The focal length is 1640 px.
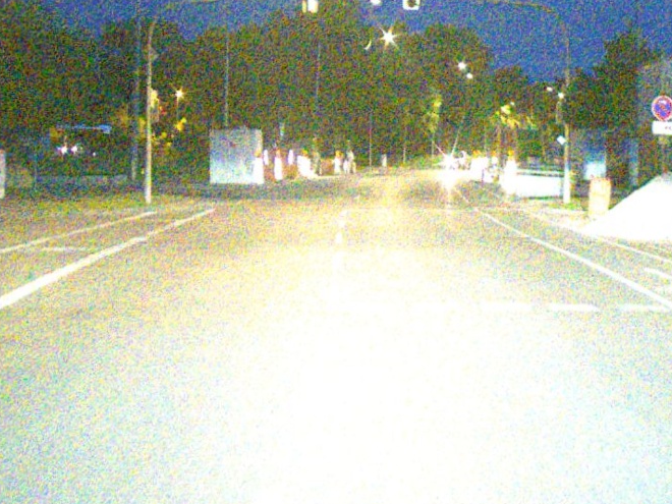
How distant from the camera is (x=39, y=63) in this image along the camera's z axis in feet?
185

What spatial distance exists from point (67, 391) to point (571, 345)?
449cm

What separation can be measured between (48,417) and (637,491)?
393 centimetres

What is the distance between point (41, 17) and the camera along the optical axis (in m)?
55.4

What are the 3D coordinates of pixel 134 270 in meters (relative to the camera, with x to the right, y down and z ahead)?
(-2.68, 0.23, 22.56)

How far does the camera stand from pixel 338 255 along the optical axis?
25.1m

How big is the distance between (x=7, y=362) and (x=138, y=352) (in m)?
1.01

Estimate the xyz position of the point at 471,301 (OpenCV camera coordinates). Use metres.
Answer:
(1.43, 0.50, 17.26)

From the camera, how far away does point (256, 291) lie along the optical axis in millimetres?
18848

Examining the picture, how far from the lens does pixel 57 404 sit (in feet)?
34.5

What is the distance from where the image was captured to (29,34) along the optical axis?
55.2 meters

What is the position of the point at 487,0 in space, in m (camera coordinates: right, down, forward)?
(4.53, -7.21, 48.99)

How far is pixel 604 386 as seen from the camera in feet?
36.4

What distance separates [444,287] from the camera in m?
19.3

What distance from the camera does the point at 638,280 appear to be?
66.1 ft

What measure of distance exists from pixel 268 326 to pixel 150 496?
24.5ft
